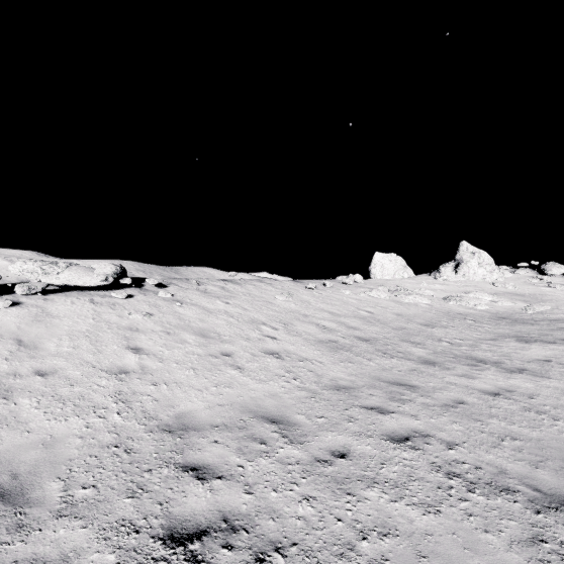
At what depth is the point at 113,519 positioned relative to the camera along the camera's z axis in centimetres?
372

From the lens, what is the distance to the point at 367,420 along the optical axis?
6687 mm

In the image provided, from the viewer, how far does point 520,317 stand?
1644 cm

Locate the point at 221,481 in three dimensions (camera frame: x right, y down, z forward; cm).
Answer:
(-86, 282, 457)

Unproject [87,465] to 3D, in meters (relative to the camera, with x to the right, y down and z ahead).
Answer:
(-2.74, 2.58, 4.47)

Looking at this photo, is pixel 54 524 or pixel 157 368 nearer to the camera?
pixel 54 524

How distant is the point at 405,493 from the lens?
481 centimetres

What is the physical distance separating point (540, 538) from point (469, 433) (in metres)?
2.47

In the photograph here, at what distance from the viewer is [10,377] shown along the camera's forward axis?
595 centimetres

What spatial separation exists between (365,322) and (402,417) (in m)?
7.02

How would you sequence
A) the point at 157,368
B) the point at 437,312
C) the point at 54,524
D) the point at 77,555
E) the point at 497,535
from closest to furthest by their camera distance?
the point at 77,555, the point at 54,524, the point at 497,535, the point at 157,368, the point at 437,312

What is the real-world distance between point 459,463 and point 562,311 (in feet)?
51.4

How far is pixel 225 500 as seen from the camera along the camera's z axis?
13.9 feet

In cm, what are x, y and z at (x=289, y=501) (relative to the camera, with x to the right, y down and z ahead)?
(9, 295, 441)

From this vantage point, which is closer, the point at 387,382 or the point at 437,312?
the point at 387,382

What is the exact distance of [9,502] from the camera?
12.1 ft

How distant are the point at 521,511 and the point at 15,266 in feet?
46.1

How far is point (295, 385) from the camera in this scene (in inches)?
315

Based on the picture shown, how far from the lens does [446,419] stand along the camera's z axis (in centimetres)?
708

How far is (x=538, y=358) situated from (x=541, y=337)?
2.68m

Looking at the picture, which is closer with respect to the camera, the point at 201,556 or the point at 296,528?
the point at 201,556

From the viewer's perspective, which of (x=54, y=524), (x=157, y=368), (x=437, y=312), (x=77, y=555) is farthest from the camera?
(x=437, y=312)

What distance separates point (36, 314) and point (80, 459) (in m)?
5.69
